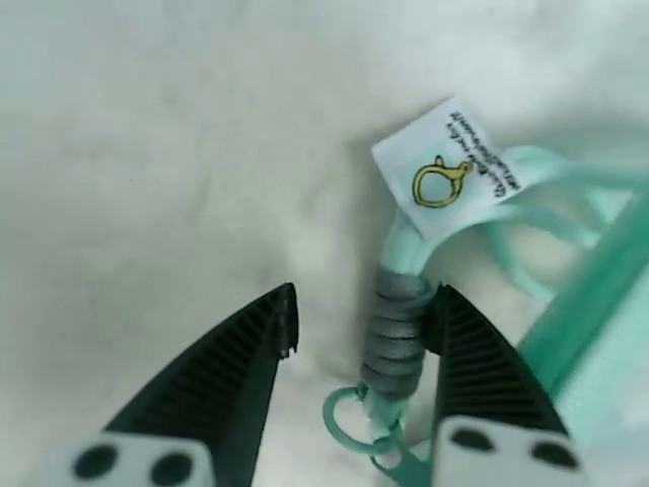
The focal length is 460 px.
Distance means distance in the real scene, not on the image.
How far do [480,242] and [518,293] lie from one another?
2.1 cm

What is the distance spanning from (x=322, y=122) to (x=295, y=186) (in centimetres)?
2.0

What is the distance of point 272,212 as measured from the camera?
13.7cm

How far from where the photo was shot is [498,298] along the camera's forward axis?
146mm

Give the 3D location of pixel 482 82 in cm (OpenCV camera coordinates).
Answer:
(4.1, -4.5, 12.7)

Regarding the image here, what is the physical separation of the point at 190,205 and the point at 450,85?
83mm

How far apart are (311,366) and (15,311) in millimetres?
96

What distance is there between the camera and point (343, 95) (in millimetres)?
128

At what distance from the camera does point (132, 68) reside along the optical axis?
0.127 m

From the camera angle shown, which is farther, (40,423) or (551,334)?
(40,423)

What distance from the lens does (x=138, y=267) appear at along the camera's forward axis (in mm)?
142

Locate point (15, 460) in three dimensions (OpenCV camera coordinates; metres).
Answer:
(-0.113, 0.076, 0.160)

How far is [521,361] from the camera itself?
10.1 cm

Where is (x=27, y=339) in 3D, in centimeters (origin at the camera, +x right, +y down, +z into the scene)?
(-9.9, 3.1, 14.8)

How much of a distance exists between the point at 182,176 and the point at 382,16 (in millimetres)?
72

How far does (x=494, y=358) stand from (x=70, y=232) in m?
0.125

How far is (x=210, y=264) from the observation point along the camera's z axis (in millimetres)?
141

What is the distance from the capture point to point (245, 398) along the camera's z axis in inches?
3.86

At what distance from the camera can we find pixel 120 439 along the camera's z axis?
0.256ft
